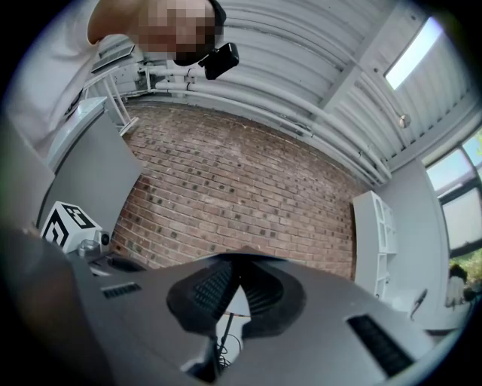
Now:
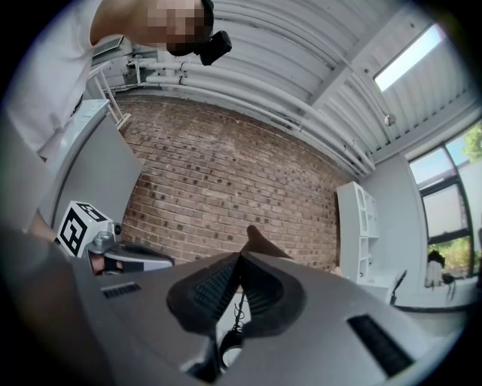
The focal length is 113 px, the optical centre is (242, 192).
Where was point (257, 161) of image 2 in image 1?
[265, 168]
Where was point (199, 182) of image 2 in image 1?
[199, 188]
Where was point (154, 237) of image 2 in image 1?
[146, 242]
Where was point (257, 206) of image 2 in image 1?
[263, 217]
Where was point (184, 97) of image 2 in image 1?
[193, 103]
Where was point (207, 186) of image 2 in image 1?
[207, 192]
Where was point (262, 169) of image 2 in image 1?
[270, 176]
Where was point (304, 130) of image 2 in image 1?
[316, 136]
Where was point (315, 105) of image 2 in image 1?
[326, 109]
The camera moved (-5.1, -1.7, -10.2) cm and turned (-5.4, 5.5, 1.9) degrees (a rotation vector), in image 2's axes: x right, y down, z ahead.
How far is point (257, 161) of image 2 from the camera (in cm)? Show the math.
In image 1: (265, 168)
Lens distortion: small
With the camera's turn undone = (265, 168) rotated by (5.4, -5.5, -1.9) degrees = (253, 156)
Parallax in y = 156 - 161 = -5 px, too small to triangulate
Depth by eye ≈ 108.9 cm
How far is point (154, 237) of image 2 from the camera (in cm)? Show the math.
In image 1: (146, 242)
Lens distortion: too large to triangulate
Depth by eye ≈ 63.8 cm
